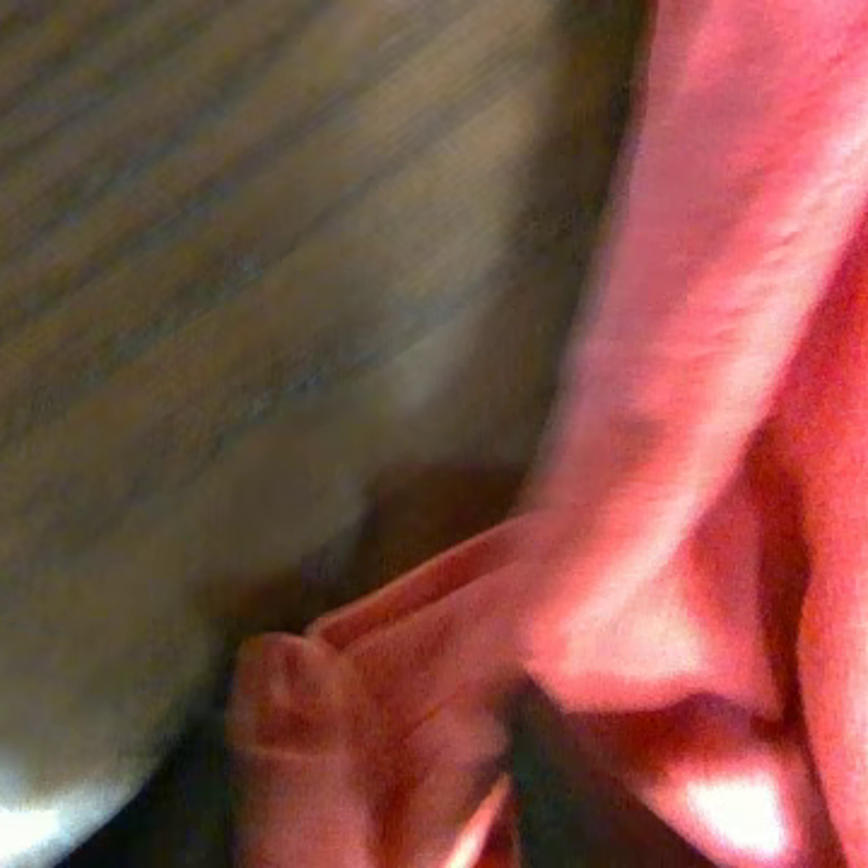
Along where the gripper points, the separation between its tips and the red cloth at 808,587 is 0.6 cm.
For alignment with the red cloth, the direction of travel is right.
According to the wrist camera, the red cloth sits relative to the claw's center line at 1.5 cm up.
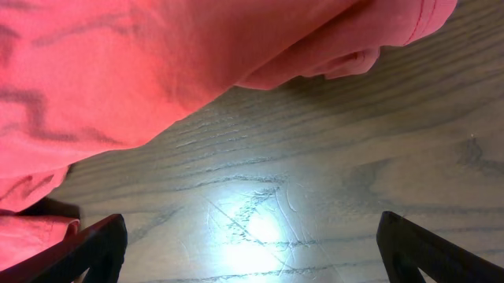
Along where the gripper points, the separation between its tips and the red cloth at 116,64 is 11.9 cm.
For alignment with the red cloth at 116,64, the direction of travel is left.
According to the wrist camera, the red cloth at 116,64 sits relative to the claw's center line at 4.5 cm up.
